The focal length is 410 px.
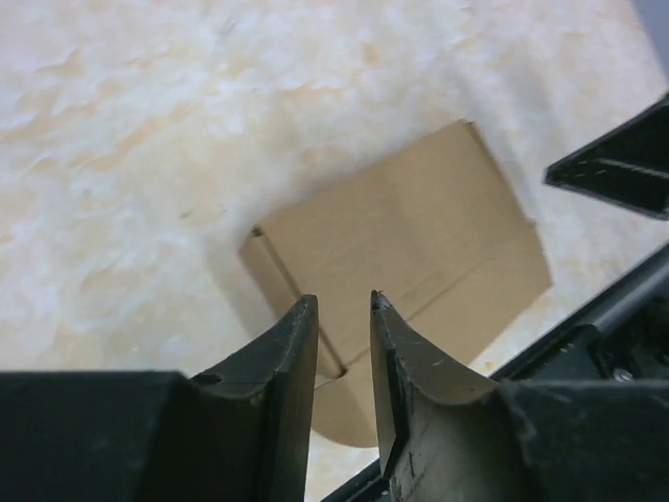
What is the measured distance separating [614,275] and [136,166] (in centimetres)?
43.5

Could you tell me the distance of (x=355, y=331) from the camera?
223 mm

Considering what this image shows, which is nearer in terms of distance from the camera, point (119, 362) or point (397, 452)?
point (397, 452)

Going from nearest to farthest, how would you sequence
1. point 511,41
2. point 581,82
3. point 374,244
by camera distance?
point 374,244
point 511,41
point 581,82

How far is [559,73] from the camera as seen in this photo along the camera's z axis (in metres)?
0.431

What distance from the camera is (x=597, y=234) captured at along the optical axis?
405 mm

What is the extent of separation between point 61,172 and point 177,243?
74 mm

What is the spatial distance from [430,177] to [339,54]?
0.135m

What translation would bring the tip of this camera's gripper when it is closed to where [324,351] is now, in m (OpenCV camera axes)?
(-0.009, 0.034, 0.066)

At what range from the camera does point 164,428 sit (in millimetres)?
35

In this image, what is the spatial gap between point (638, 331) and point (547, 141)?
20.2 cm

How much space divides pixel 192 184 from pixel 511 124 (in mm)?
296

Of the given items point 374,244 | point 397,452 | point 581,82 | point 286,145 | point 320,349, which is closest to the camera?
point 397,452

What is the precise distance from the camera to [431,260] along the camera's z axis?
25.0 centimetres

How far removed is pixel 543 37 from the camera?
0.431m

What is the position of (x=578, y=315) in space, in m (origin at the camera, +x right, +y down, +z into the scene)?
(0.223, 0.059, 0.378)

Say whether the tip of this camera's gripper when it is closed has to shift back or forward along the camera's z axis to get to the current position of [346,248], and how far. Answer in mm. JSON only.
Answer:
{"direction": "forward", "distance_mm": 80}

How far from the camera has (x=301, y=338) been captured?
10.2 cm

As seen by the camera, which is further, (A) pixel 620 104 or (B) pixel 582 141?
(A) pixel 620 104

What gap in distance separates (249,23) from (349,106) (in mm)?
93

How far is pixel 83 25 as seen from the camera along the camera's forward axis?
0.817 ft

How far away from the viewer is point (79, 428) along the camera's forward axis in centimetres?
3.2

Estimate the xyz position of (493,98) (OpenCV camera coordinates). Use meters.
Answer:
(0.145, -0.144, 0.383)

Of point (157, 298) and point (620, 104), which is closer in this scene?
point (157, 298)

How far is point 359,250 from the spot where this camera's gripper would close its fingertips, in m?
0.086

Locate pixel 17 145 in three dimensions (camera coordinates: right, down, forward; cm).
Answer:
(-17.9, -5.9, 22.4)

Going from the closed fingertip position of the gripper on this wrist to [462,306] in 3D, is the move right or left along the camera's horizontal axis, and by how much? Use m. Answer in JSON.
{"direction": "right", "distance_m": 0.076}
